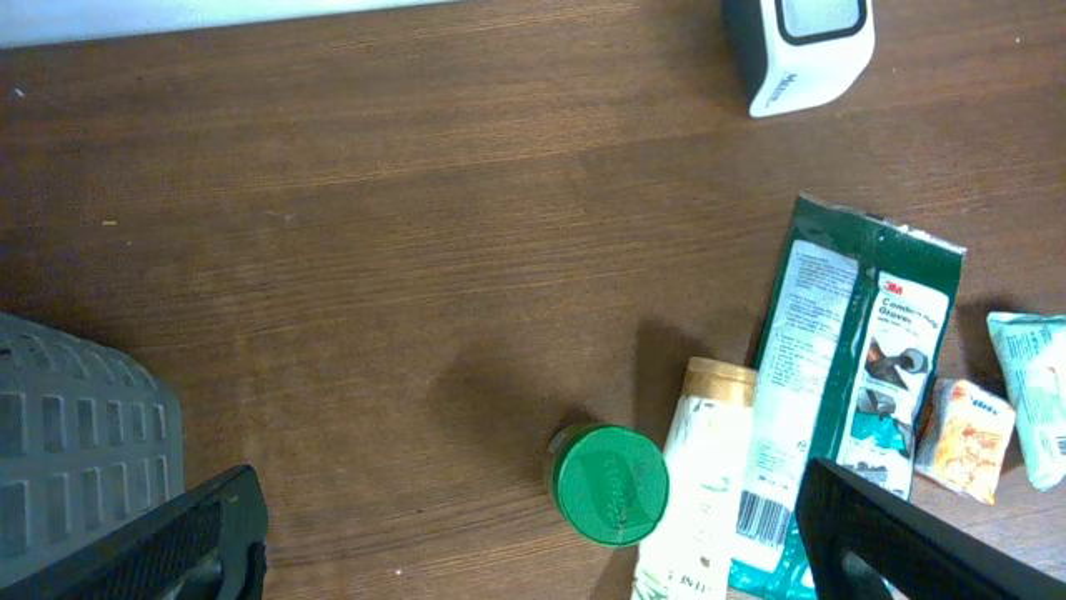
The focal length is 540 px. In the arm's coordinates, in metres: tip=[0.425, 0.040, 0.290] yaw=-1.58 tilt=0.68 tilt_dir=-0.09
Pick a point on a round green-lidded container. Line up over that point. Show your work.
Round green-lidded container: at (605, 467)
Spot straight below the gripper: (502, 438)
Offset right in the image ≈ 0.058 m
Offset up in the image ≈ -0.012 m
Image right, in the arm's axes = (cos(yaw), sin(yaw)) = (cos(-1.58), sin(-1.58)) = (-0.009, -1.000)
Image up, in the arm's axes = (-sin(yaw), cos(yaw)) = (1.000, -0.009)
Move = offset right * image right + offset up * image up = 0.058 * (-0.009, -1.000) + (-0.012) * (1.000, -0.009) = (-0.013, -0.058) m
Target = tip + move = (0.425, 0.040) + (-0.013, -0.058) = (0.412, -0.018) m
Length of the move = sqrt((-0.013)^2 + (-0.058)^2) = 0.059 m
Lined up already (within 0.02 m)? 0.059 >= 0.02, so no
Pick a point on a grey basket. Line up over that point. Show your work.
Grey basket: at (90, 414)
Spot straight below the gripper: (502, 438)
Offset right in the image ≈ -0.201 m
Offset up in the image ≈ 0.012 m
Image right, in the arm's axes = (cos(yaw), sin(yaw)) = (cos(-1.58), sin(-1.58)) = (-0.009, -1.000)
Image up, in the arm's axes = (-sin(yaw), cos(yaw)) = (1.000, -0.009)
Move = offset right * image right + offset up * image up = -0.201 * (-0.009, -1.000) + 0.012 * (1.000, -0.009) = (0.014, 0.201) m
Target = tip + move = (0.425, 0.040) + (0.014, 0.201) = (0.439, 0.241) m
Length of the move = sqrt(0.014^2 + 0.201^2) = 0.201 m
Lined up already (within 0.02 m)? 0.201 >= 0.02, so no
